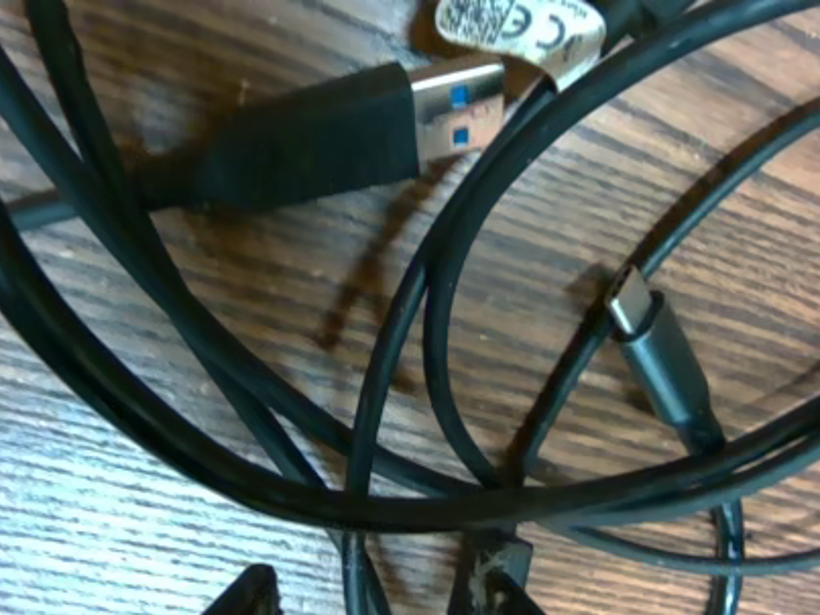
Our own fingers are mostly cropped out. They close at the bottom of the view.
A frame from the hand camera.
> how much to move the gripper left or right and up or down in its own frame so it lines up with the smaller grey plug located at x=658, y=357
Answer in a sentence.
It's 4.4 cm right and 2.8 cm up in the gripper's frame.
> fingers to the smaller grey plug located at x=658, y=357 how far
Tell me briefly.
About 5.7 cm.
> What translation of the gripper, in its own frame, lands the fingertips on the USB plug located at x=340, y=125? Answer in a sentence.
It's 0.5 cm left, 6.3 cm up and 1.9 cm forward in the gripper's frame.
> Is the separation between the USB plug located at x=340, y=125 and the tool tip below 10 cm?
yes
